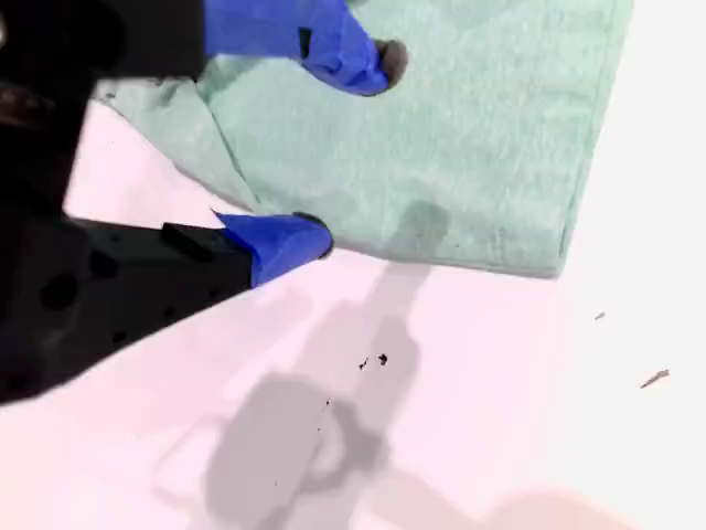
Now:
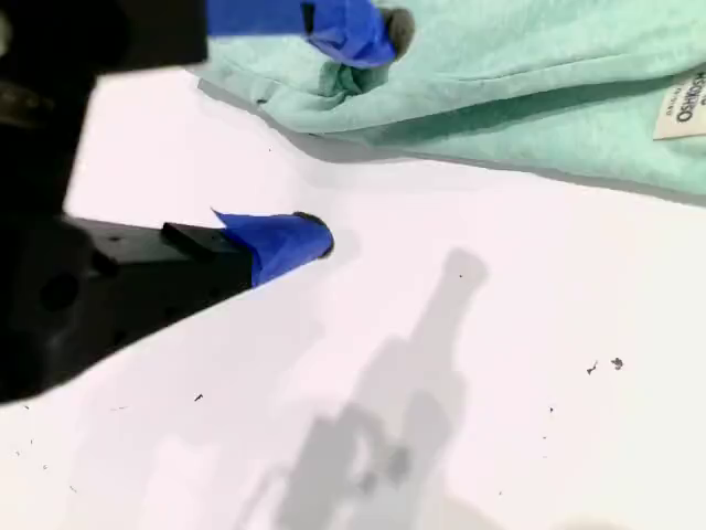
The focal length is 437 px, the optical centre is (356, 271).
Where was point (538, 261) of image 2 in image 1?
[325, 287]
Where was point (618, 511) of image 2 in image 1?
[350, 515]
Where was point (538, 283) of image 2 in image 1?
[322, 307]
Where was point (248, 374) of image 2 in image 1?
[92, 379]
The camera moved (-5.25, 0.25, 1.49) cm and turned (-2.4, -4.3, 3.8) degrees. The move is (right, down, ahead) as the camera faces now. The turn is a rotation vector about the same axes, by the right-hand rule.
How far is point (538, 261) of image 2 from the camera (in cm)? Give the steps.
Match in image 1: (325, 287)
Lens distortion: small
Without the rotation = (325, 287) rotated by (2.4, 4.3, -3.8) degrees = (358, 270)
Parallax in x = 358 - 538 = -180 px
Pixels from centre = 358 - 356 = 2 px
Depth = (focal length * move right - pixels from centre * move ahead) / parallax = (437 * (-5.25) - 2 * 1.49) / (-180) = (-2294.25 - 2.98) / (-180) = -2297.23 / (-180) = 12.8 cm
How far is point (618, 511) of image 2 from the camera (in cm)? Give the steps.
Match in image 1: (350, 515)
Lens distortion: small
Without the rotation = (350, 515) rotated by (2.4, 4.3, -3.8) degrees = (398, 491)
Parallax in x = 398 - 618 = -220 px
Pixels from centre = 398 - 356 = 42 px
Depth = (focal length * move right - pixels from centre * move ahead) / parallax = (437 * (-5.25) - 42 * 1.49) / (-220) = (-2294.25 - 62.58) / (-220) = -2356.83 / (-220) = 10.7 cm
